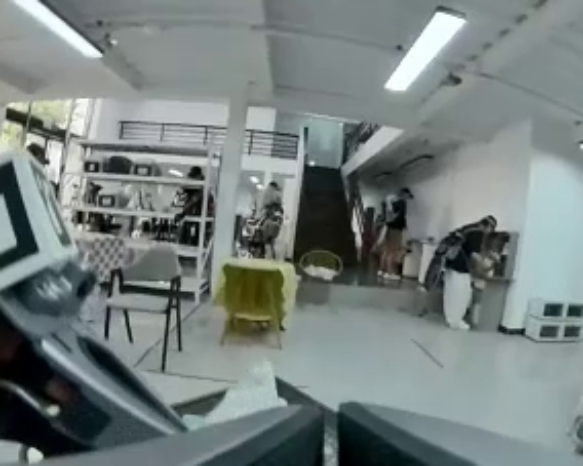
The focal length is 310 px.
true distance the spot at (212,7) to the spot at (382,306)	4.08 m.
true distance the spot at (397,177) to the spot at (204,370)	4.43 m.
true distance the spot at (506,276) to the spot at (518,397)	2.00 m.
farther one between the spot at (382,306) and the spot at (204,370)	The spot at (382,306).
